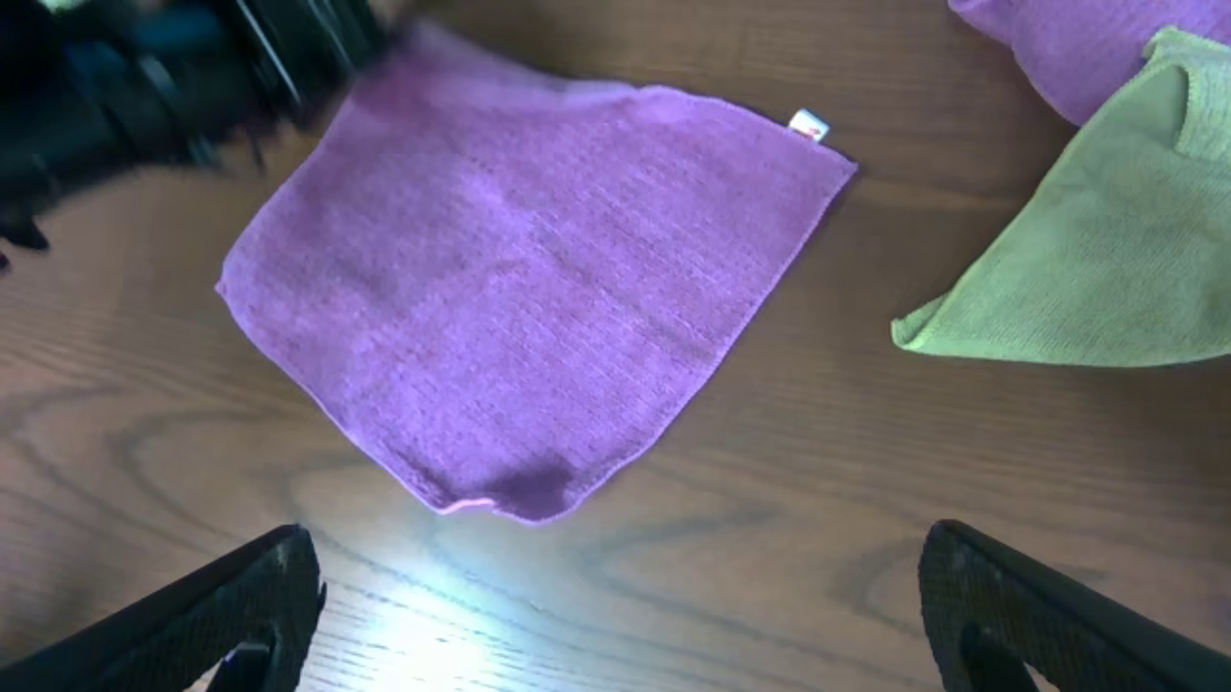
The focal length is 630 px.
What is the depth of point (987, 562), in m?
0.08
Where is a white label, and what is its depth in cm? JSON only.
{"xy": [810, 125], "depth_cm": 37.5}
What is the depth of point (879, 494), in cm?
32.9
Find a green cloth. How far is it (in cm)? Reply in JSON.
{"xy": [1097, 287], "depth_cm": 31.9}
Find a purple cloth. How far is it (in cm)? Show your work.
Location: (502, 271)
Edges: (363, 450), (642, 89)
Apparent size = √((642 - 363)² + (450 - 89)²) = 456 px
Physical size ≈ 28.1 cm
Distance from the camera = focal length × physical size / apparent size = 630 × 28.1 / 456 = 38.8 cm
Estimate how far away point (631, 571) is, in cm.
33.8
